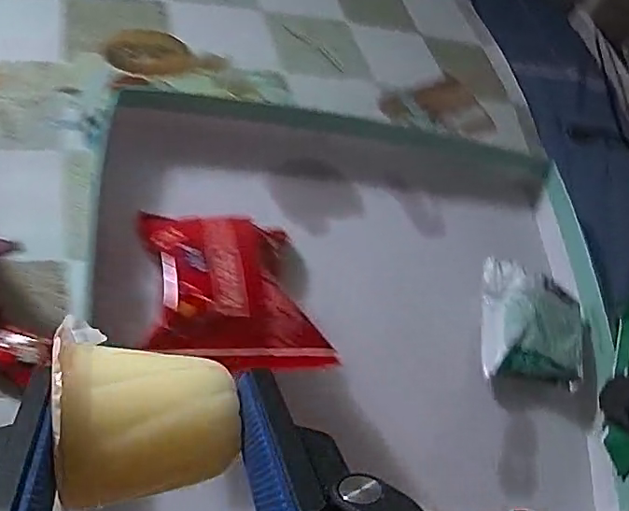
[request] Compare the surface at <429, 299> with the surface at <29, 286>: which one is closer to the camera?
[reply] That would be the surface at <29, 286>.
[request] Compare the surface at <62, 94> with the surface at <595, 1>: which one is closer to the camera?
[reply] That would be the surface at <62, 94>.
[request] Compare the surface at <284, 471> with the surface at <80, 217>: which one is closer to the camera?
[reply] That would be the surface at <284, 471>.
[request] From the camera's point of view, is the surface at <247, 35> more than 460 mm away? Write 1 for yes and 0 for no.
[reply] 0
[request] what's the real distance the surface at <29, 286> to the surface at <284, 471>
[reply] About 183 mm.
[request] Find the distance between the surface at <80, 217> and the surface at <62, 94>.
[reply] The distance is about 76 mm.
